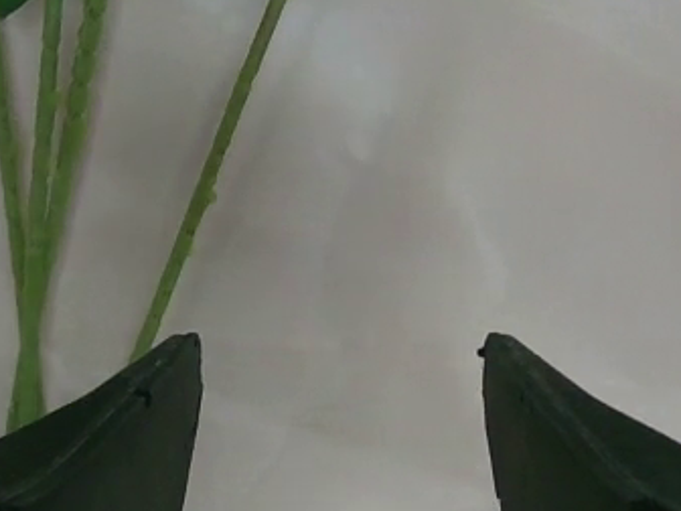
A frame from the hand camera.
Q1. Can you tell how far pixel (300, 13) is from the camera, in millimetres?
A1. 249 mm from the camera.

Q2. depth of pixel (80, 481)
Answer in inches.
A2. 3.3 in from the camera.

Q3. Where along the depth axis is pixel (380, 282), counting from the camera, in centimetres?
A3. 26.9 cm.

